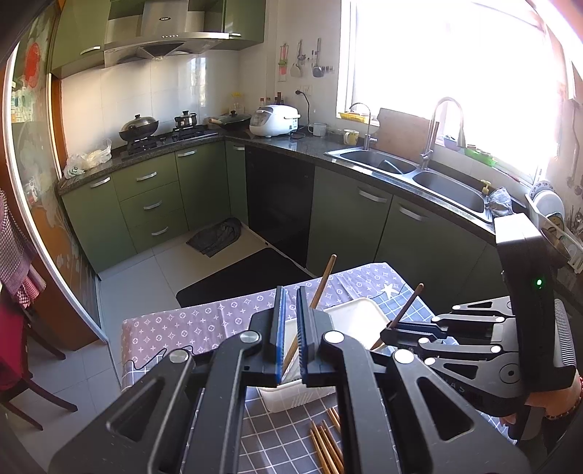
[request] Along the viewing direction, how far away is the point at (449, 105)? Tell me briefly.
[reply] I'd say 34.0 inches.
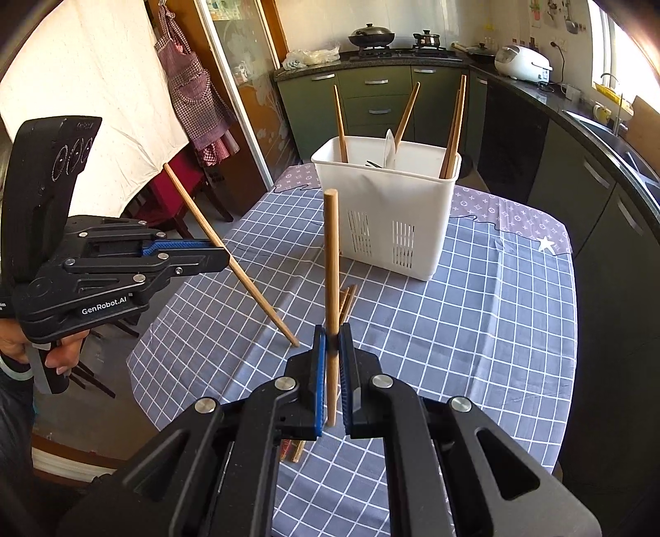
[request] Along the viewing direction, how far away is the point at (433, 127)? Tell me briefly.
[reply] I'd say 58.0 inches.
